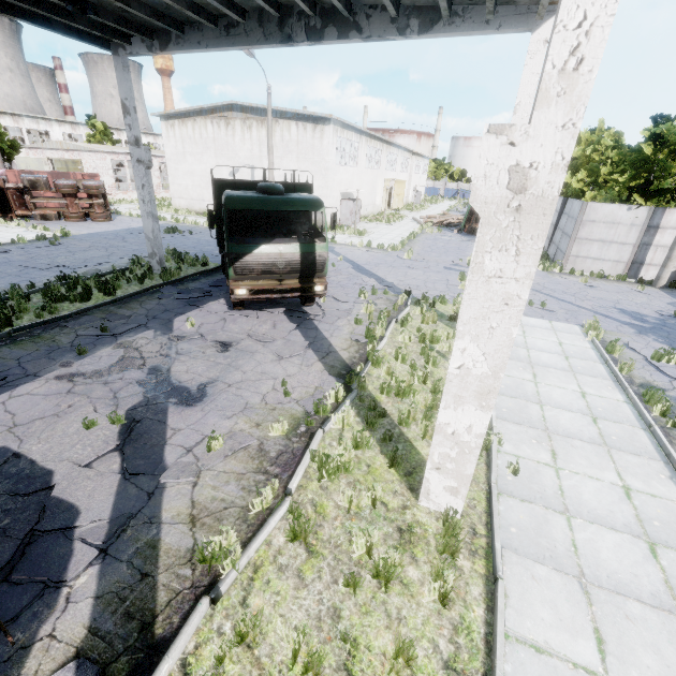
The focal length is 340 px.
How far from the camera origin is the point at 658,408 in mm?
7468

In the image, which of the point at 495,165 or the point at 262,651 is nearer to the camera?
the point at 495,165

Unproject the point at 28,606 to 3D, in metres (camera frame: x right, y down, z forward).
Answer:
(-3.33, 2.89, 3.72)

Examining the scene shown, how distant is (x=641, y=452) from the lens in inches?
254

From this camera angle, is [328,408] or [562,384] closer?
[328,408]

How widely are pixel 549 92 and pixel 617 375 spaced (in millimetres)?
8623

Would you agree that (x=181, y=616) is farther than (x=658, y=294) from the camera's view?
No

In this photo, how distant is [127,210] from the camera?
106ft

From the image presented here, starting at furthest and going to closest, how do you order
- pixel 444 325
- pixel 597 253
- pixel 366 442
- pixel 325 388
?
pixel 597 253 > pixel 444 325 > pixel 325 388 > pixel 366 442

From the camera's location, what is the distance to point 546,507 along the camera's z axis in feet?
17.2

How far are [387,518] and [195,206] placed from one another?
113 feet

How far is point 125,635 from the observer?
354cm

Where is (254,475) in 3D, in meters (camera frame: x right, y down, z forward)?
(-1.32, 2.18, 5.45)

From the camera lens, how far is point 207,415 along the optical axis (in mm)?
6678

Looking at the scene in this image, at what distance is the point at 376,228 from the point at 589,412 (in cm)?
2668

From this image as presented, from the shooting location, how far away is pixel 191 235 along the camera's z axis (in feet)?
75.8

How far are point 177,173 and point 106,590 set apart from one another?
117 feet

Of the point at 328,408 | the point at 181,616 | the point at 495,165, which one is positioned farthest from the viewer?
the point at 328,408

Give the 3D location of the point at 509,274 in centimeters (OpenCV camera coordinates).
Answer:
(174, -65, 349)

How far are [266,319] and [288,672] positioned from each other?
862 centimetres

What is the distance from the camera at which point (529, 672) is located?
3.46 meters

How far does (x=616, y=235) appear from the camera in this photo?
18229 mm

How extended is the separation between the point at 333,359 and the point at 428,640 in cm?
600
